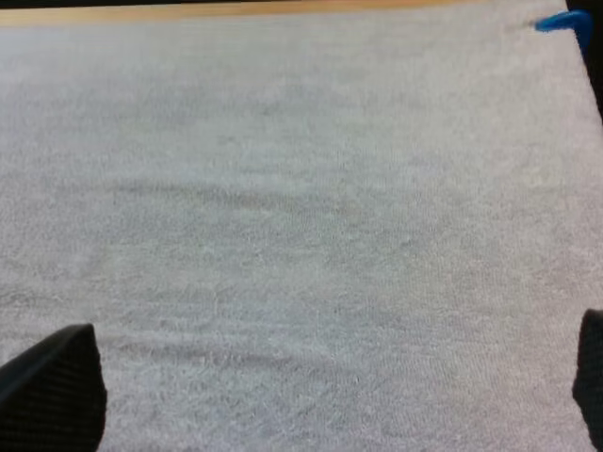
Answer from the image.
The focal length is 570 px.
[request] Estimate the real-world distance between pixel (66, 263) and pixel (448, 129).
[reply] approx. 0.329m
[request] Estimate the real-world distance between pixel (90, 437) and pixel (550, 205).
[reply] approx. 0.397m
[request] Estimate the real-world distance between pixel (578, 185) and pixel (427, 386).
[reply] approx. 0.208m
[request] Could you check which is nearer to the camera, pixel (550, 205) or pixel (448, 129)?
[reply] pixel (550, 205)
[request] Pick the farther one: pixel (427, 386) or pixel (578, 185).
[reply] pixel (578, 185)
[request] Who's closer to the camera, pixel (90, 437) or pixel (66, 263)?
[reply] pixel (90, 437)
